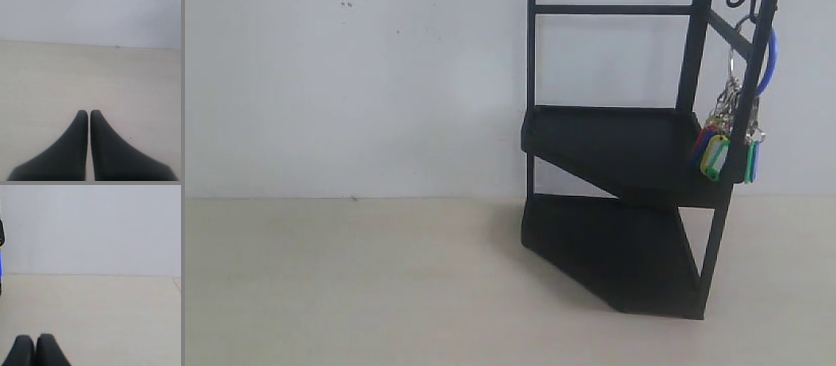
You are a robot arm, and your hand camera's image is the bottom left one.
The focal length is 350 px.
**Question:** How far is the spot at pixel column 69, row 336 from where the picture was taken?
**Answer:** The spot at pixel column 69, row 336 sits about 65.0 cm away.

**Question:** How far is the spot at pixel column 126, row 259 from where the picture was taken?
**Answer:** The spot at pixel column 126, row 259 sits about 79.5 cm away.

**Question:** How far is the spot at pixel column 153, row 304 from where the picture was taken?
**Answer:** The spot at pixel column 153, row 304 sits about 75.9 cm away.

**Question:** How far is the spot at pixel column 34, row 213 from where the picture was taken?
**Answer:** The spot at pixel column 34, row 213 sits about 69.3 cm away.

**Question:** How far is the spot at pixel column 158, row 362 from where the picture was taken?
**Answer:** The spot at pixel column 158, row 362 sits about 63.1 cm away.

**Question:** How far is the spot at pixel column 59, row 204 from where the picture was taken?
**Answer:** The spot at pixel column 59, row 204 sits about 68.7 cm away.

